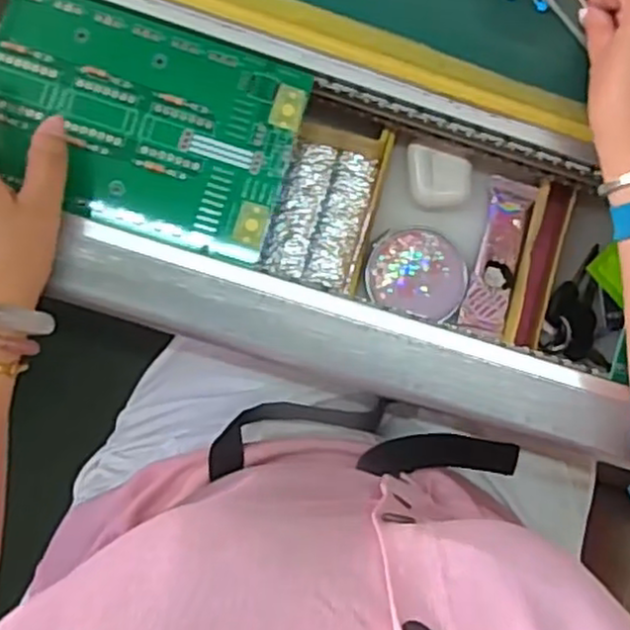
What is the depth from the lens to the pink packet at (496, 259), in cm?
51.1
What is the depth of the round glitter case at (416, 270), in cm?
51.1
